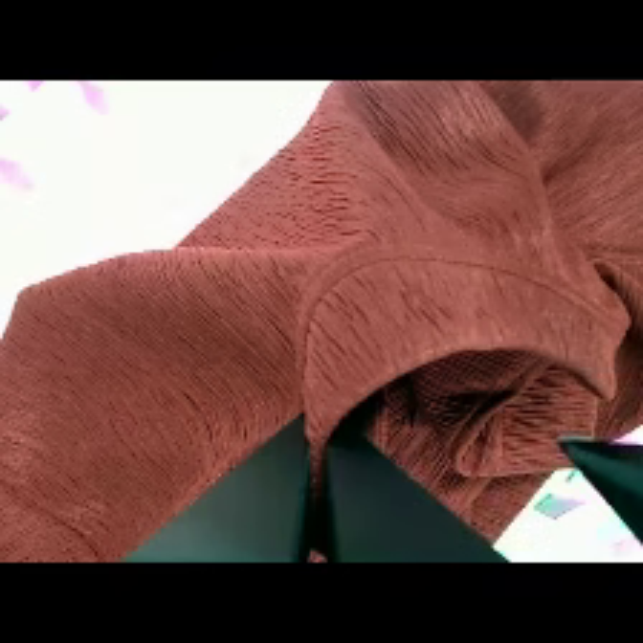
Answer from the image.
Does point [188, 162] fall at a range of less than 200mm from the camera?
no
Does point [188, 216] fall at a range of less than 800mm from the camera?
yes
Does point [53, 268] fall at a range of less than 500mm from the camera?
yes
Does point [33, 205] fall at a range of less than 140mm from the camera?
no
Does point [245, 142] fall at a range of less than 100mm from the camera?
no
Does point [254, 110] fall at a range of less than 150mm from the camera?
no
